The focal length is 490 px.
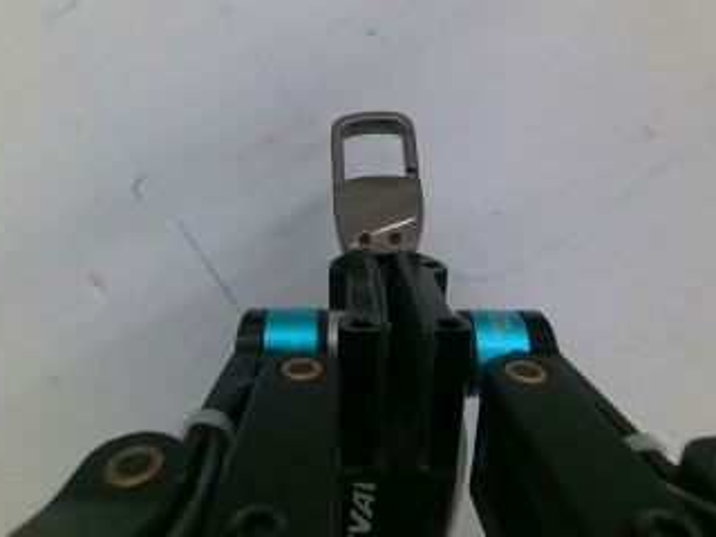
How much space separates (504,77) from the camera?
166mm

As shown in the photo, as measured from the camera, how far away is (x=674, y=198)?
0.534ft

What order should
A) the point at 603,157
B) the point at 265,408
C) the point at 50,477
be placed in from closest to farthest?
the point at 265,408 < the point at 50,477 < the point at 603,157

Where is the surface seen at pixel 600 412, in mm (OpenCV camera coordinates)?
(32, 19, 65)

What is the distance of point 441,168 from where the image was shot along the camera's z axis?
0.527 feet

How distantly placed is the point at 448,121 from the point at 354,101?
32 millimetres

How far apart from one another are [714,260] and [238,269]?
6.04 inches

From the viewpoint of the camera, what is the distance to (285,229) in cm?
15.6

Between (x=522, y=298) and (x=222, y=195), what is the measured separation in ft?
0.334

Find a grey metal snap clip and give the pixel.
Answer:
(377, 186)

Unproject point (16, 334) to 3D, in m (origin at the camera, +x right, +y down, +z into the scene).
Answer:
(-0.108, 0.021, 0.148)

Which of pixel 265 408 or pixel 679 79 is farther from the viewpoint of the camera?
pixel 679 79

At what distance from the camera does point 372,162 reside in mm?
159

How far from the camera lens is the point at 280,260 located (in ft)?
0.507

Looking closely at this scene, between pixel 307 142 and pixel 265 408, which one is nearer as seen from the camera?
pixel 265 408

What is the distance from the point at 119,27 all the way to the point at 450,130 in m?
0.118

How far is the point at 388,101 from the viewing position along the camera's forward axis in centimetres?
16.3

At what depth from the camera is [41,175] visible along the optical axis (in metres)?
0.154
